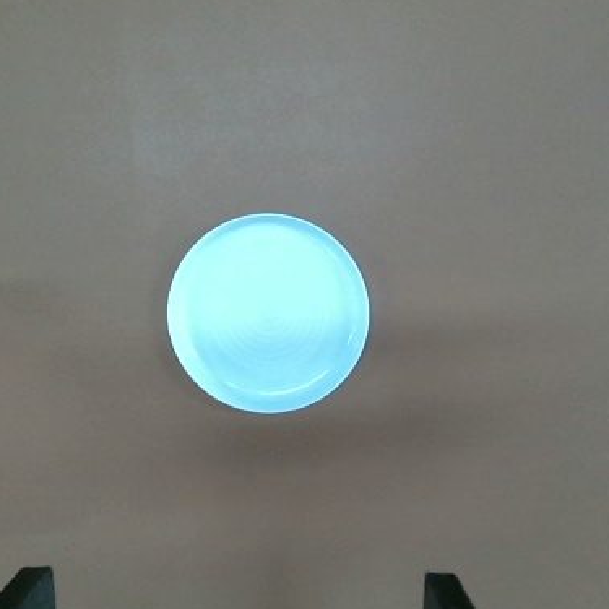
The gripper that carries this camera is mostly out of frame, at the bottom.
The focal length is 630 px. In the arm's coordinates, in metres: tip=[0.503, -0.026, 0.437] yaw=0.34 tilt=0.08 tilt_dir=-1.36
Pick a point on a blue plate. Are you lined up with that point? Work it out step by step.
Blue plate: at (267, 299)
Spot straight below the gripper: (275, 329)
Gap right in the picture: about -0.008 m
Gap up in the picture: about 0.028 m
Picture right, in the arm's axes = (cos(yaw), sin(yaw)) = (cos(0.34), sin(0.34)) = (0.943, 0.333)
Picture up, in the arm's axes = (-sin(yaw), cos(yaw)) = (-0.333, 0.943)
Move = gap right * picture right + gap up * picture up = -0.008 * (0.943, 0.333) + 0.028 * (-0.333, 0.943) = (-0.017, 0.024) m
New position = tip + move = (0.503, -0.026) + (-0.017, 0.024) = (0.486, -0.002) m
Length of the move = sqrt((-0.017)^2 + 0.024^2) = 0.029 m
Lined up (within 0.02 m)? 0.029 >= 0.02, so no
